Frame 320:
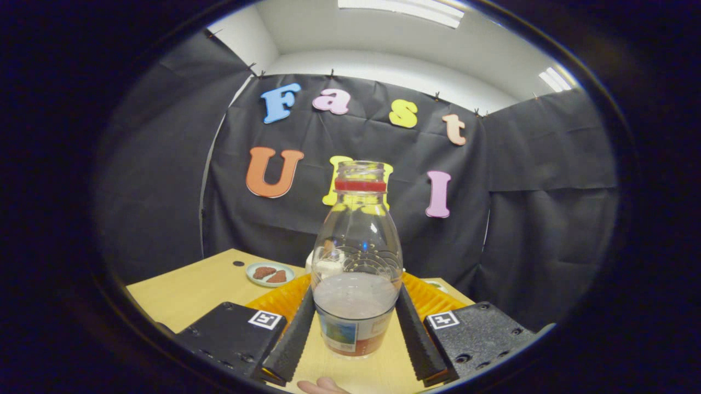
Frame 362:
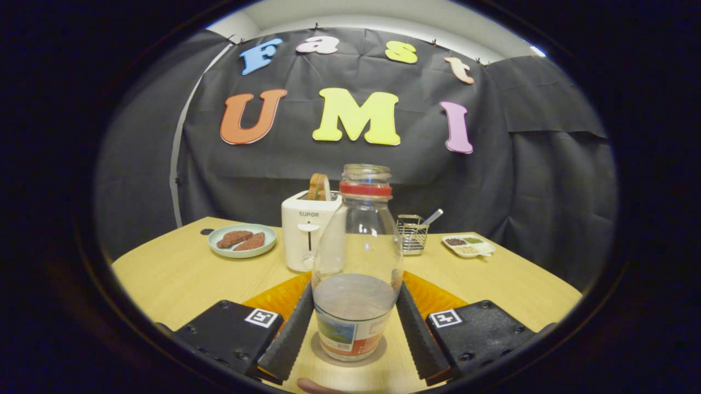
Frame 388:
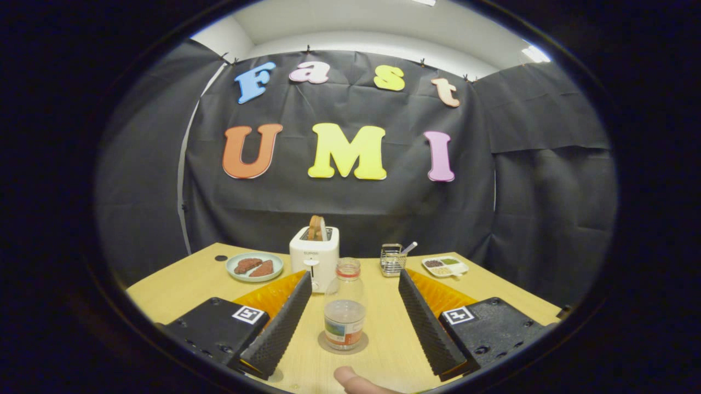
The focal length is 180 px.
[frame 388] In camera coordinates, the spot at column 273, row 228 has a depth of 725mm.
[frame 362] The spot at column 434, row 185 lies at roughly 672mm from the camera.
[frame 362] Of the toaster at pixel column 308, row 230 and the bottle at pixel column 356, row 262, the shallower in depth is the bottle.
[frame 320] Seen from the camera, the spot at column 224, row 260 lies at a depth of 612mm.
